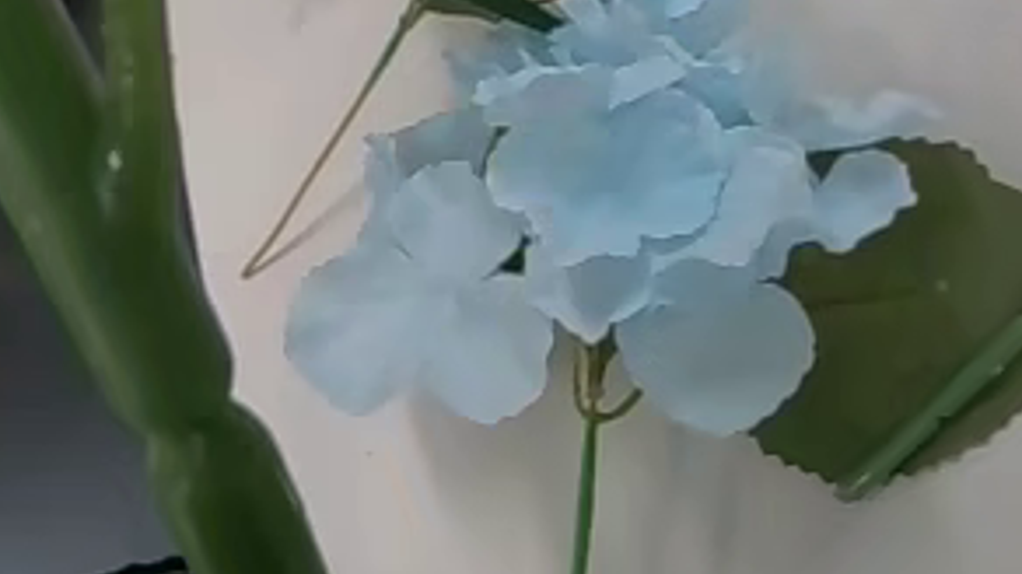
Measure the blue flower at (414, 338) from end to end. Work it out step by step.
Physical size ≈ 5.8 cm
Endpoints: (344, 409), (522, 231)
Size in pixels = √((522 - 344)² + (409 - 231)²) = 252 px
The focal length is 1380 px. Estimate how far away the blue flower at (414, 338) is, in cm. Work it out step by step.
Distance = focal length × physical size / size in pixels = 1380 × 5.8 / 252 = 31.8 cm
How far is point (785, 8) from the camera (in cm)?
39.9
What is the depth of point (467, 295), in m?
0.31
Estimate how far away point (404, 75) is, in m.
0.55
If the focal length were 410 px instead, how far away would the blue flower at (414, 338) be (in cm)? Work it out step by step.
Distance = focal length × physical size / size in pixels = 410 × 5.8 / 252 = 9.4 cm
